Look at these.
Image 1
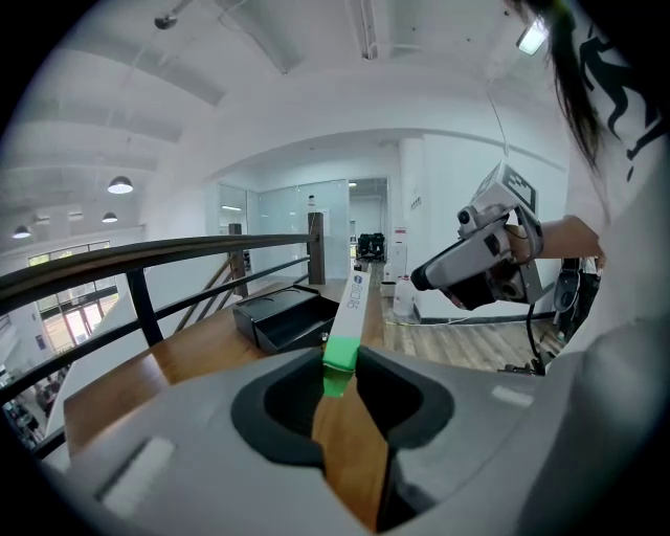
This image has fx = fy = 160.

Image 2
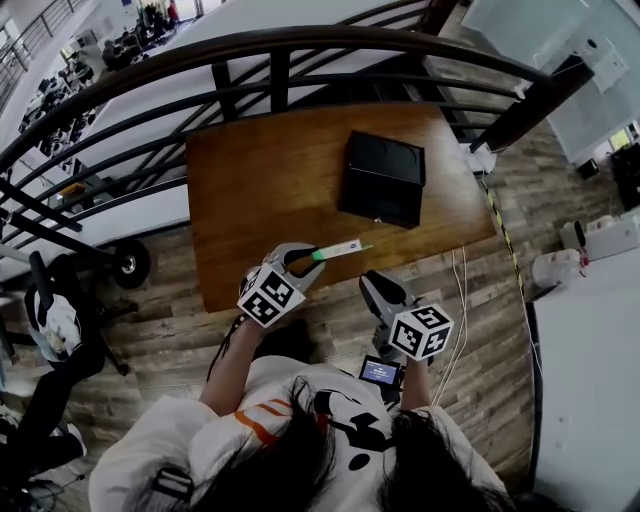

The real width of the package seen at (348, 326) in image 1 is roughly 2.1 cm.
